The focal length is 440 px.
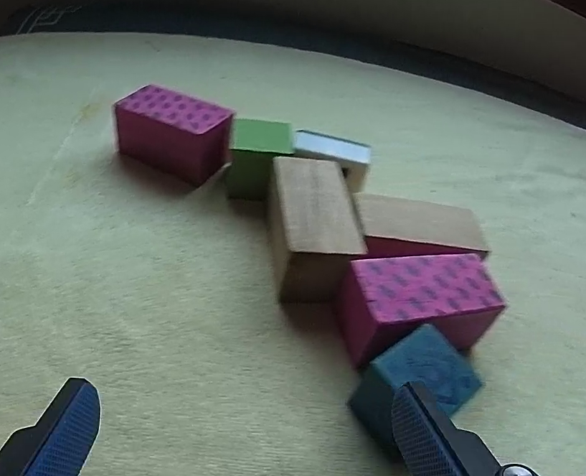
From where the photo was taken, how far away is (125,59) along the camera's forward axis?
0.32m

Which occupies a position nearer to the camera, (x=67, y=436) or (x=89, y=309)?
(x=67, y=436)

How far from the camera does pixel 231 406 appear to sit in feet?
0.45

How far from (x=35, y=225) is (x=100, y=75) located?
0.17 metres

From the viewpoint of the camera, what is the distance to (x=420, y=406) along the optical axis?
0.10 meters

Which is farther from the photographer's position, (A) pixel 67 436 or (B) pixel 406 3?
(B) pixel 406 3

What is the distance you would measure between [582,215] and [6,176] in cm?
37.4

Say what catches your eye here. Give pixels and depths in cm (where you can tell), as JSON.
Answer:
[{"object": "small teal wooden cube", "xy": [419, 378]}, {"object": "pale yellow cloth-covered table", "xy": [26, 296], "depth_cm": 15.1}]

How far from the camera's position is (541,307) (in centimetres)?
19.7

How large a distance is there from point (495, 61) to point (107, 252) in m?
0.50

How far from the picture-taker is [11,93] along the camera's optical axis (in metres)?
0.27

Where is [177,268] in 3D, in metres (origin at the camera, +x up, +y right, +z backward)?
(-0.013, -0.047, -0.176)

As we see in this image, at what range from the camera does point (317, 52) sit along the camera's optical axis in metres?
0.38

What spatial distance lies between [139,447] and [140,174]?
142 millimetres

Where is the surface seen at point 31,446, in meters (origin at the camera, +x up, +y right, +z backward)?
(-0.043, -0.053, -0.072)

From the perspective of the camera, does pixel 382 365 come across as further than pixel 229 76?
No

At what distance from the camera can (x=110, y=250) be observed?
0.18 meters

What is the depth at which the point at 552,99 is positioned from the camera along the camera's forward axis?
45.6cm
